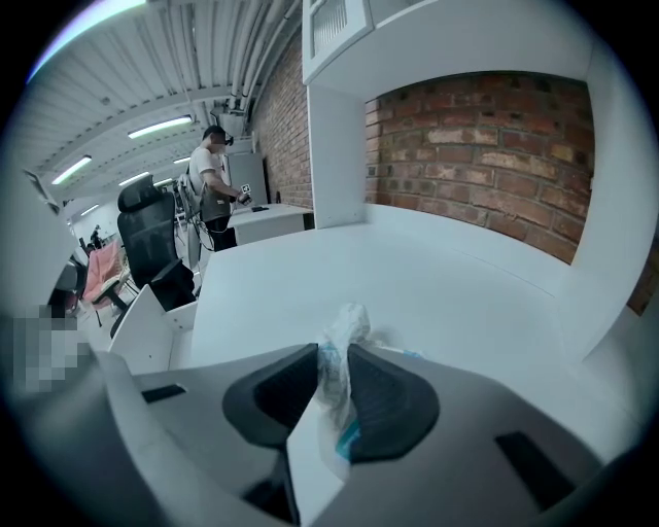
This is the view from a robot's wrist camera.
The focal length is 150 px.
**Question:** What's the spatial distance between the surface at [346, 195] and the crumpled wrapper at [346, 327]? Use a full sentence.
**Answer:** Between the surface at [346, 195] and the crumpled wrapper at [346, 327], the distance is 55.4 centimetres.

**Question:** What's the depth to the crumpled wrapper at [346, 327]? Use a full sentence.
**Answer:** The crumpled wrapper at [346, 327] is at a depth of 12.1 centimetres.

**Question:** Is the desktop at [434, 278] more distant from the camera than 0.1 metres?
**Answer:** Yes

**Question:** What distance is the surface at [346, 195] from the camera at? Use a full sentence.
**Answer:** The surface at [346, 195] appears at a camera distance of 56.5 centimetres.

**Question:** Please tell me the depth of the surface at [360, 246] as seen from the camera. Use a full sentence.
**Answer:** Seen from the camera, the surface at [360, 246] lies at a depth of 40.3 centimetres.

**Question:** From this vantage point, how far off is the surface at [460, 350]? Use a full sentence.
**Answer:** The estimated depth of the surface at [460, 350] from the camera is 13.0 centimetres.

